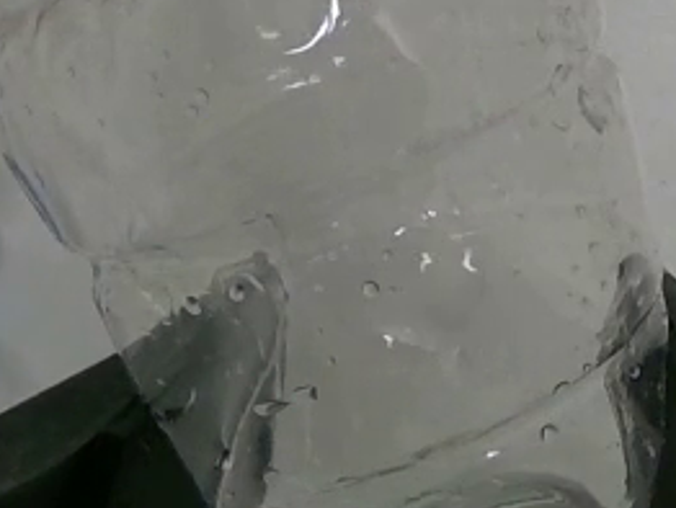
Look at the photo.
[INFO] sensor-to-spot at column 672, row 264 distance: 32.9 centimetres
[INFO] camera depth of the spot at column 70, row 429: 9.2 centimetres
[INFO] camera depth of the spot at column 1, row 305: 39.2 centimetres
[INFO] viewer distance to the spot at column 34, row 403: 9.9 centimetres
